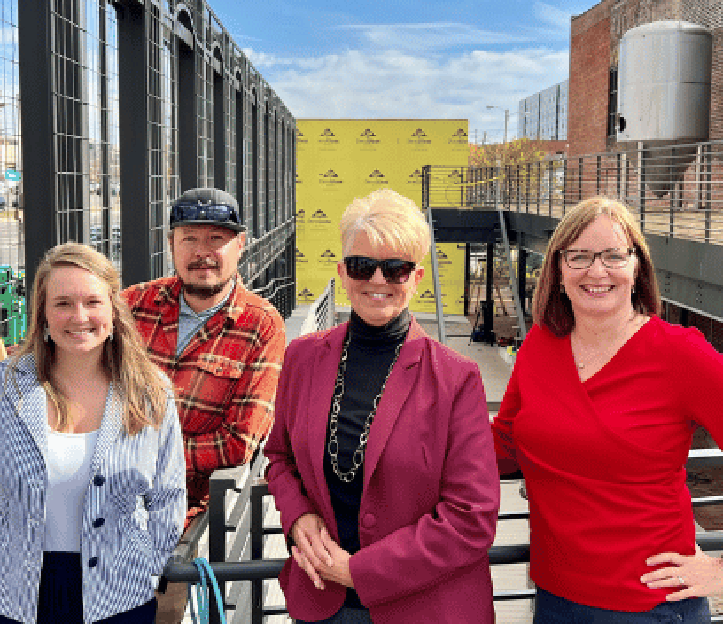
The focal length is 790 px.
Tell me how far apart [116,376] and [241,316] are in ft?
1.83

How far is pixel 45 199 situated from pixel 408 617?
17.9ft

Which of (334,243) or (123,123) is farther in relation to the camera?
(334,243)

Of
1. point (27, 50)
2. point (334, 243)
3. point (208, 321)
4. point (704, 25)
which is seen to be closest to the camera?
point (208, 321)

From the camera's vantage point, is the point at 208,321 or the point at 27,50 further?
the point at 27,50

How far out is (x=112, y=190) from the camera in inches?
334

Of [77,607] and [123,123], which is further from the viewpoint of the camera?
[123,123]

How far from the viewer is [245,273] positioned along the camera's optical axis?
1400cm

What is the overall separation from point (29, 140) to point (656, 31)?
52.4 ft

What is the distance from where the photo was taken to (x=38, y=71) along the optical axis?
611 cm

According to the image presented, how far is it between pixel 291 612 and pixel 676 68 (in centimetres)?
1873

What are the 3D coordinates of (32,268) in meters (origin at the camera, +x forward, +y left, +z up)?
(6.28, 2.70, 0.35)

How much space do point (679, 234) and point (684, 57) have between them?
24.6 ft

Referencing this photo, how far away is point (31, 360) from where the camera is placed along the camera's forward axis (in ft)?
6.59

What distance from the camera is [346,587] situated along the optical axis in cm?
188

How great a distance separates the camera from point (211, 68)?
14.6 metres

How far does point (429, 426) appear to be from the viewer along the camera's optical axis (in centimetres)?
182

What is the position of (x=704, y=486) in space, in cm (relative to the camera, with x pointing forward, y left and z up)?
(1270, -524, -265)

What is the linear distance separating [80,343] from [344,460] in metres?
0.74

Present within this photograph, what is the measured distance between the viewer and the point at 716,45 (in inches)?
758

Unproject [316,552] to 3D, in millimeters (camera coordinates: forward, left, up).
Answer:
(1817, 105, -541)

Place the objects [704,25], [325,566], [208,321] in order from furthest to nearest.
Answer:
[704,25] → [208,321] → [325,566]

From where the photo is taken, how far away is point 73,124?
6703mm
